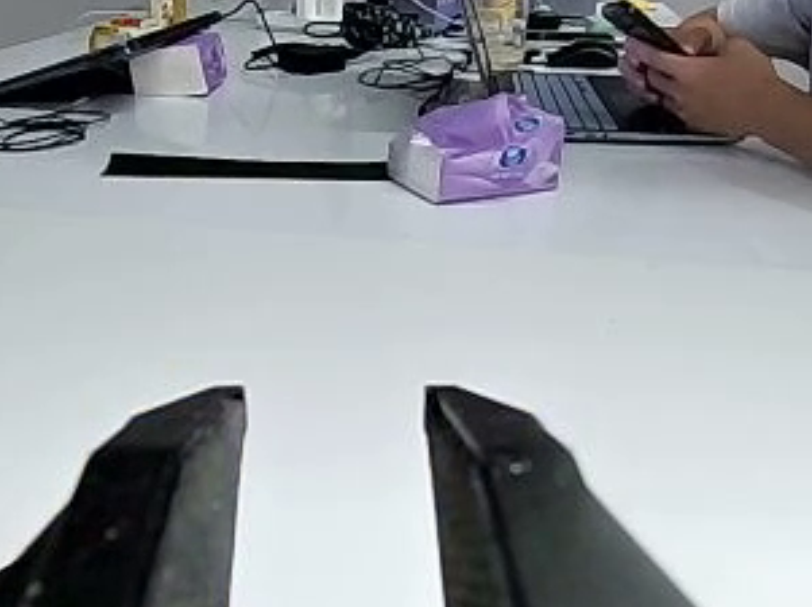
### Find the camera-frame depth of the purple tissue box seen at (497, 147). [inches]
24.7 inches.

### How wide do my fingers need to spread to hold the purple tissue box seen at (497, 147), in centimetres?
7.4 centimetres.

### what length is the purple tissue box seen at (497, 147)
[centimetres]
13.6 centimetres.

